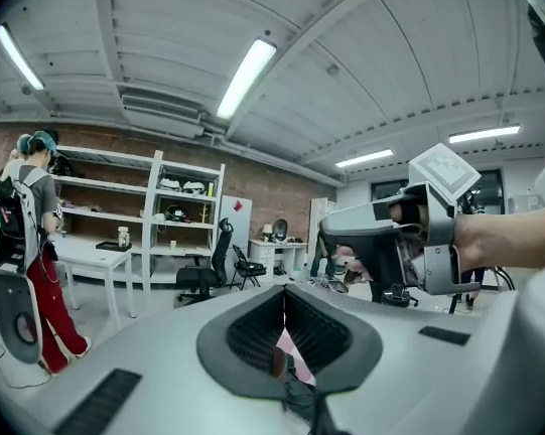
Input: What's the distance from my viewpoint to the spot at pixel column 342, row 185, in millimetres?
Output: 4506 mm.
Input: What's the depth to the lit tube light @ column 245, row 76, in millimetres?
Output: 1158 mm.
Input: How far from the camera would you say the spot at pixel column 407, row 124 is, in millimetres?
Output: 1628 mm.
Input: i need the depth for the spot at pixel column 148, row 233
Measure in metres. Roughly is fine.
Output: 1.87 m.
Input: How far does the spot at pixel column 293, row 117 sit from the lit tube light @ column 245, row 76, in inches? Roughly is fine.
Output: 51 in.
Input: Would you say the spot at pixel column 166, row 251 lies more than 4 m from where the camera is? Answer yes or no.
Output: No.
